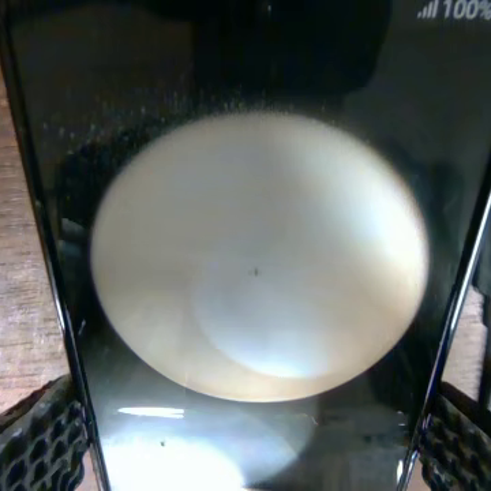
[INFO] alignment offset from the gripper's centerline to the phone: 0.021 m to the right / 0.067 m up
